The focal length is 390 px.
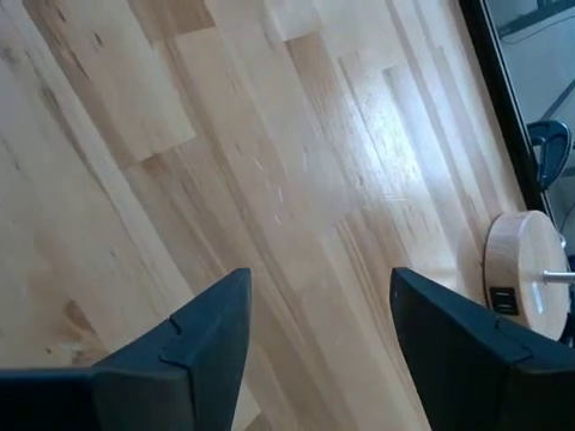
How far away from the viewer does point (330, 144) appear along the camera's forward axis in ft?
0.881

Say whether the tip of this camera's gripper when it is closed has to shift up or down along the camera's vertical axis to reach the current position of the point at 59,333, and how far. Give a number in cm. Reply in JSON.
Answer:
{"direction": "down", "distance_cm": 2.9}

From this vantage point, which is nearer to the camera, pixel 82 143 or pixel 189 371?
pixel 189 371

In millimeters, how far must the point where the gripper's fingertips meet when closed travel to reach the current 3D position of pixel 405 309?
23

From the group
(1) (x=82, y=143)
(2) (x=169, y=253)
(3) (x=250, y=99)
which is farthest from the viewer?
(3) (x=250, y=99)

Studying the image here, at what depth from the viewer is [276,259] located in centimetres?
23.0

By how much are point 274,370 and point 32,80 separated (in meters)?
0.184

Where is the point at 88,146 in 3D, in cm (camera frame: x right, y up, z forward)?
(-8.7, 3.0, 17.0)

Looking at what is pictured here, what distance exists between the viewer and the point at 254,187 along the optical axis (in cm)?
22.5

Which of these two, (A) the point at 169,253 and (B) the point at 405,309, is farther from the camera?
(A) the point at 169,253

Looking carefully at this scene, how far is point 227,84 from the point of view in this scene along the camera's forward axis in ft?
0.720

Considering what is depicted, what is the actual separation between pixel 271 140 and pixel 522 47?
3246 millimetres

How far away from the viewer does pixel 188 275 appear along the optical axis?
0.635 ft

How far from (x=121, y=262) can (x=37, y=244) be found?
3.3cm

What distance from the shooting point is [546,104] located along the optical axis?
9.565 ft

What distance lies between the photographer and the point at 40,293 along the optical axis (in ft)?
0.504

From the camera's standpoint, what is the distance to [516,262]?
0.370 metres

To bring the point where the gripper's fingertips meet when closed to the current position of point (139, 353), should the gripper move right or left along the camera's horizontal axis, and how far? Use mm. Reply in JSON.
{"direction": "left", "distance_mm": 34}

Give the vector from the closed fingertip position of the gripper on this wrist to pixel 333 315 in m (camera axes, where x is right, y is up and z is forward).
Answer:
(0.019, -0.047, 0.146)

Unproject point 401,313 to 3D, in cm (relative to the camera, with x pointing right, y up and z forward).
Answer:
(2.9, -2.5, 9.8)

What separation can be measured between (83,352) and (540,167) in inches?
20.03

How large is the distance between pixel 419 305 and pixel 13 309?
0.485ft

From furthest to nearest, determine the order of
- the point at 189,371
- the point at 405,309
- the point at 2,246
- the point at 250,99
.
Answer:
the point at 250,99 → the point at 2,246 → the point at 405,309 → the point at 189,371

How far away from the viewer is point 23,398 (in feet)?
0.115

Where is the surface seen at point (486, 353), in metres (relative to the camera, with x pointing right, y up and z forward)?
(0.033, -0.023, 0.063)

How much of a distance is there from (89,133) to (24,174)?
0.031 meters

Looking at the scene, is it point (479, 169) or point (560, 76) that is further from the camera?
point (560, 76)
